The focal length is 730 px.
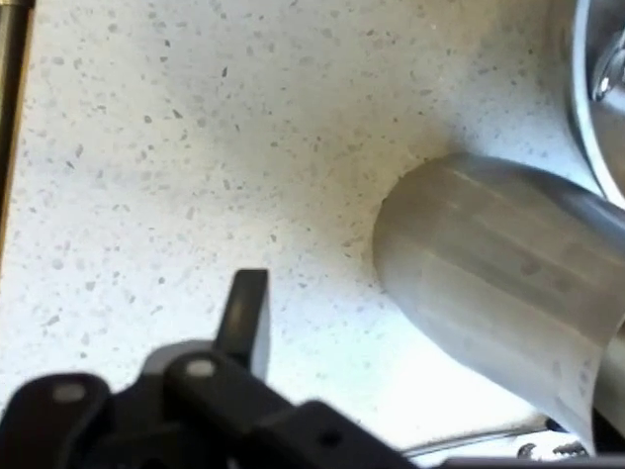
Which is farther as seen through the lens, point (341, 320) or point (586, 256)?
point (341, 320)

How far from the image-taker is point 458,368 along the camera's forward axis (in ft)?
1.19

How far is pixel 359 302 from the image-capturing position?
1.107 ft

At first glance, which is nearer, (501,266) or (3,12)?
(501,266)

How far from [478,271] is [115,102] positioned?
153 mm

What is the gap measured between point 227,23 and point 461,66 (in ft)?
0.35

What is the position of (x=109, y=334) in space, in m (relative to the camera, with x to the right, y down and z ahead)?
(-0.085, 0.042, 0.307)

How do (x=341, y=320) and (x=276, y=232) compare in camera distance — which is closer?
(x=276, y=232)

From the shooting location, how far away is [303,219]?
0.32 meters

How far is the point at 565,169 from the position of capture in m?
0.35

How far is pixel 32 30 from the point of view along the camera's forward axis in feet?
0.89

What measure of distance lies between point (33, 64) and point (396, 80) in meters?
0.15

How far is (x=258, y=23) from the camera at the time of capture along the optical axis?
292 mm

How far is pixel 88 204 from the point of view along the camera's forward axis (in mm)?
291

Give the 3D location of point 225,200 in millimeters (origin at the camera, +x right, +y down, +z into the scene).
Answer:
(-36, -14, 306)

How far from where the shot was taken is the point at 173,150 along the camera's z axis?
295 millimetres

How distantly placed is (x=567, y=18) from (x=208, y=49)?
13.7cm

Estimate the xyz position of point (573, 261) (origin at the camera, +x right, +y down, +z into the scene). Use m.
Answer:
(0.079, 0.008, 0.217)

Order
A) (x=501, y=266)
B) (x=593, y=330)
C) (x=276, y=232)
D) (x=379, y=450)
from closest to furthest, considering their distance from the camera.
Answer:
(x=379, y=450) < (x=593, y=330) < (x=501, y=266) < (x=276, y=232)

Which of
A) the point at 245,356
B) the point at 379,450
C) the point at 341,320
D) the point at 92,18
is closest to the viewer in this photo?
the point at 379,450

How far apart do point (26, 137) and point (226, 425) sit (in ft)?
0.70

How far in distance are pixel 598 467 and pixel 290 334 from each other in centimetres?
24.1

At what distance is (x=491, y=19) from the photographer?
1.052 ft
